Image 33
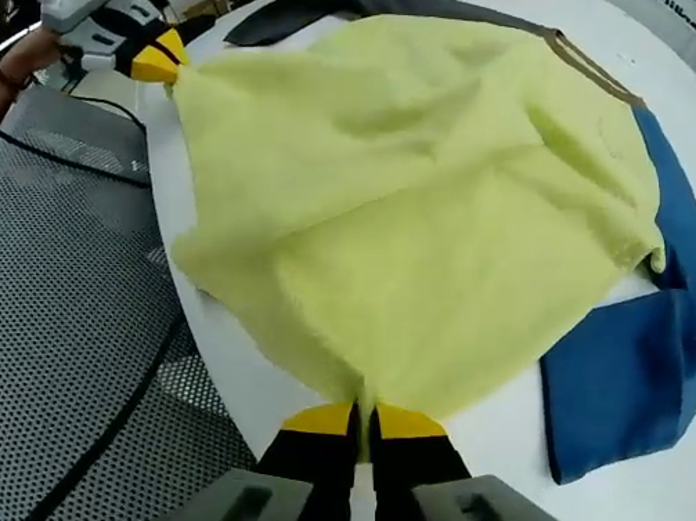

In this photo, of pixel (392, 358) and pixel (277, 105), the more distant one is pixel (277, 105).
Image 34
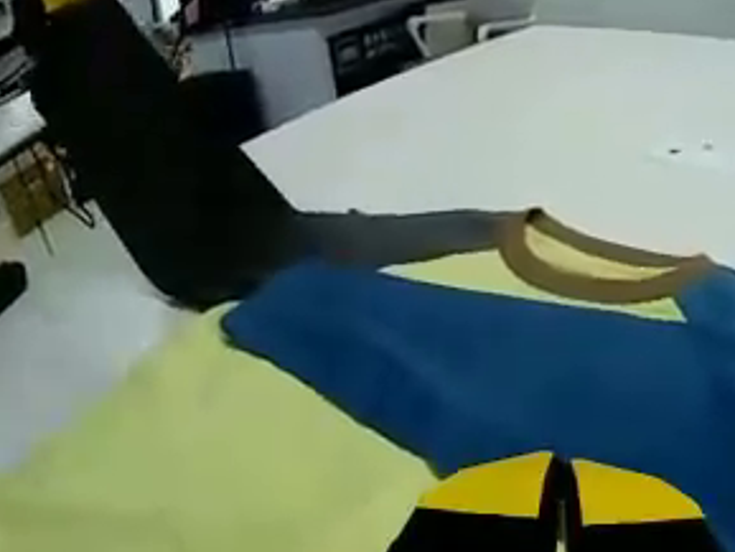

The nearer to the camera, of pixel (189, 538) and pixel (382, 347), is pixel (189, 538).
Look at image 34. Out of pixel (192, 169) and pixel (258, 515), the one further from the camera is pixel (192, 169).
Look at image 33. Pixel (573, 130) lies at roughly 0.124 m from the camera.
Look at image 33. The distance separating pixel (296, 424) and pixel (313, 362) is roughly 0.038 m.
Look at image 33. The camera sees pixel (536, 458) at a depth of 0.091 m.
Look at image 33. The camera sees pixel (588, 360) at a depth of 0.101 m.
